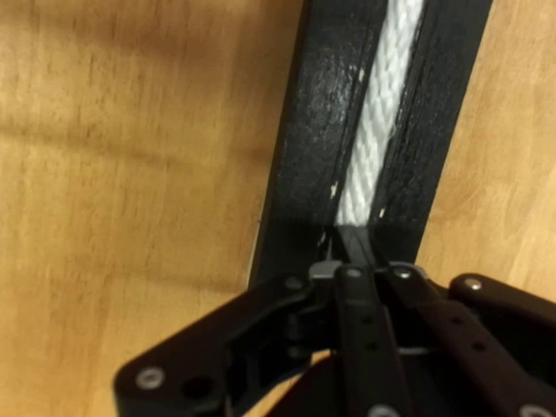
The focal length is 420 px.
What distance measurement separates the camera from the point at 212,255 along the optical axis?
223 mm

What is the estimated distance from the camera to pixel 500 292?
0.116 meters

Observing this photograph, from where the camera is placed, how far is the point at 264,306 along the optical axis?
0.108 m

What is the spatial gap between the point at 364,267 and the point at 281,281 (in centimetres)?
2.8

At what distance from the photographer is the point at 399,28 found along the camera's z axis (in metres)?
0.151

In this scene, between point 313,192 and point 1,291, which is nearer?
point 313,192

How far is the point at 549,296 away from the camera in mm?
277

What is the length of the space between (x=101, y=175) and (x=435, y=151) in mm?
149

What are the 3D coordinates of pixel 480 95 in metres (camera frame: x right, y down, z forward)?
(0.108, -0.060, 0.227)

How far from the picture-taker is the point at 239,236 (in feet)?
0.729

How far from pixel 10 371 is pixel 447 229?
248 mm

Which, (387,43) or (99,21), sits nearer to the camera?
(387,43)

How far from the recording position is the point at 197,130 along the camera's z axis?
0.203m

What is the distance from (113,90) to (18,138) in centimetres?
4.7

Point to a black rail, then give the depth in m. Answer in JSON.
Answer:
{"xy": [320, 116], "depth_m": 0.154}

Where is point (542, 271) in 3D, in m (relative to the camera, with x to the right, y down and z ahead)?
(0.168, 0.040, 0.270)

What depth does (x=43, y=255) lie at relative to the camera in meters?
0.206
